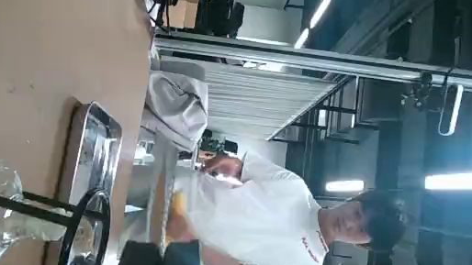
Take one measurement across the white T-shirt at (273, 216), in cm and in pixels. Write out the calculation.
Actual span ≈ 46.2 cm
Endpoints: (205, 245), (314, 200)
Span in pixels = √((314 − 205)² + (245 − 200)²) = 118 px
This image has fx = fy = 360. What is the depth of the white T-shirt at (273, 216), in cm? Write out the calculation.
Distance = focal length × actual span / span in pixels = 360 × 46.2 / 118 = 140.9 cm
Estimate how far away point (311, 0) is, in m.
6.197
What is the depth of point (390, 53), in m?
4.605
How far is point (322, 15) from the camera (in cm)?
595.7
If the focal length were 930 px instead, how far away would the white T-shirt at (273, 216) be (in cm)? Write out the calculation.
Distance = focal length × actual span / span in pixels = 930 × 46.2 / 118 = 364.1 cm
